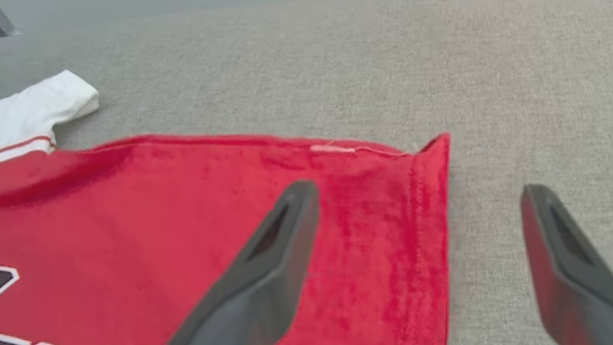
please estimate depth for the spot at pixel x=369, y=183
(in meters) 0.242
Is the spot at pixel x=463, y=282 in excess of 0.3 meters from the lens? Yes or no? no
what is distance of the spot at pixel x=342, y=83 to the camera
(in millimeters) 324
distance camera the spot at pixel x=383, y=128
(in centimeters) 28.2
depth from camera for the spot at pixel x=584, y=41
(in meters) 0.293
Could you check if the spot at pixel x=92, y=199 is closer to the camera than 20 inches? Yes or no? yes
